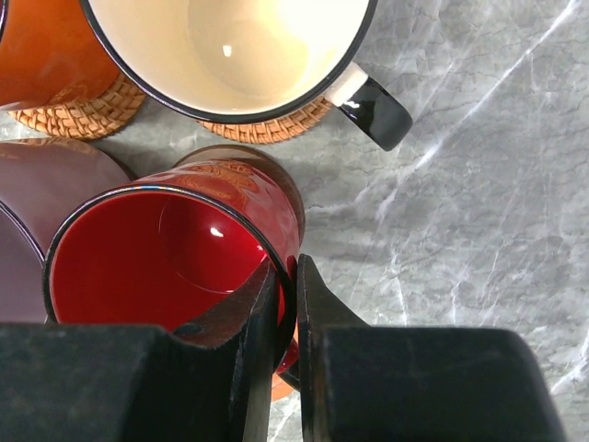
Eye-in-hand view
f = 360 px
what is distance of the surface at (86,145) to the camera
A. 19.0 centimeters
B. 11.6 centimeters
A
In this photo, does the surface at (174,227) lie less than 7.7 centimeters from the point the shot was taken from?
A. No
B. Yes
A
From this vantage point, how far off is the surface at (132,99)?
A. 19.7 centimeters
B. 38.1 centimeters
A
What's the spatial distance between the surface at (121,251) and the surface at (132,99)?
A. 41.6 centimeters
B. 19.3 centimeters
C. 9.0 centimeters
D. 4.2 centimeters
C
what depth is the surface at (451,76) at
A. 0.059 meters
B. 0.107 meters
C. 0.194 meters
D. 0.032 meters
C
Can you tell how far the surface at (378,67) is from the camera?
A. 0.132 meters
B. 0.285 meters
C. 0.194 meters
C
